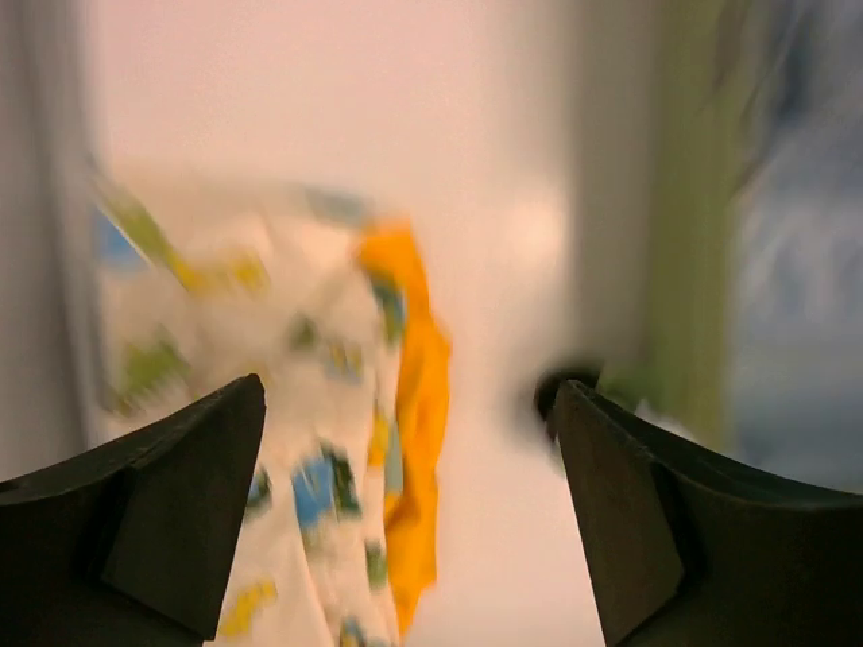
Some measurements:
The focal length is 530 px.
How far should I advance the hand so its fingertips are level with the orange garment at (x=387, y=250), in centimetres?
15.1
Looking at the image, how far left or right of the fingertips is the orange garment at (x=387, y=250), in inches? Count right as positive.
-0.8
